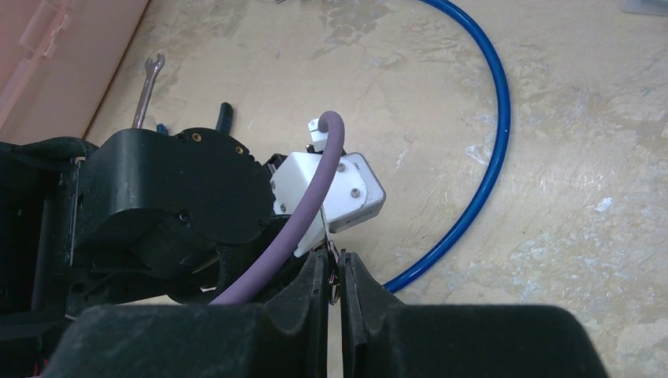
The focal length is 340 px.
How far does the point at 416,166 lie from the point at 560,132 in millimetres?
140

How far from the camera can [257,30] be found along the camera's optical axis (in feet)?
1.630

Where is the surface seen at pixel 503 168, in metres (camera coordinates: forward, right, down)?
(0.334, 0.160, -0.025)

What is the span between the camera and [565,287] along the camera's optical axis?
289mm

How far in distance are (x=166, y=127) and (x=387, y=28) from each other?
333 mm

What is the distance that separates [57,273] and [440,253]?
277mm

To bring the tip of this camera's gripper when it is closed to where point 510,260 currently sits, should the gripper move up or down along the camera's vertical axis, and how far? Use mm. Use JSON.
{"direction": "down", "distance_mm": 34}

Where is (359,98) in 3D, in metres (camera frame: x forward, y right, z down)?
(0.408, 0.023, -0.113)

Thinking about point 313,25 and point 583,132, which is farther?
point 313,25

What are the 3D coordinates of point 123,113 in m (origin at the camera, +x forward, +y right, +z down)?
(0.531, -0.340, -0.126)

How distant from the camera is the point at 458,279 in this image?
0.316m

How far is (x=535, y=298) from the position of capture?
0.961ft

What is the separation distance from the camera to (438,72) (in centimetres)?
38.7

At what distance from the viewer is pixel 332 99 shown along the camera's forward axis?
420mm

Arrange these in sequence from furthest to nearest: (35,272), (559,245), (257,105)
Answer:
(257,105) > (559,245) > (35,272)

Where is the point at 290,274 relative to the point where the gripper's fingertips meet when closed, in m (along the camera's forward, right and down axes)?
(0.093, -0.033, 0.031)

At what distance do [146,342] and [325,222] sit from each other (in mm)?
176

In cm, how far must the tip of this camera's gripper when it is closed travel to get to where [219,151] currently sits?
6.9

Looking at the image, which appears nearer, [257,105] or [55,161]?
[55,161]

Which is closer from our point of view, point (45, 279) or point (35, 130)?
point (45, 279)

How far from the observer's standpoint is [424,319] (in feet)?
0.111

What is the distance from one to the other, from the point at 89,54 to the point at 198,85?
0.179 m

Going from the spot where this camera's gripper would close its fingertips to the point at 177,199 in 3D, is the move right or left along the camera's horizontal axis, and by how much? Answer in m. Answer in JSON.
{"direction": "left", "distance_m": 0.060}

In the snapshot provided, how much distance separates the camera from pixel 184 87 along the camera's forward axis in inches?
19.96

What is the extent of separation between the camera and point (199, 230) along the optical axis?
133mm

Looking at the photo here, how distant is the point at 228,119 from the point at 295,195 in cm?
27.7

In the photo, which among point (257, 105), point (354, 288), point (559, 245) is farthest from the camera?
point (257, 105)
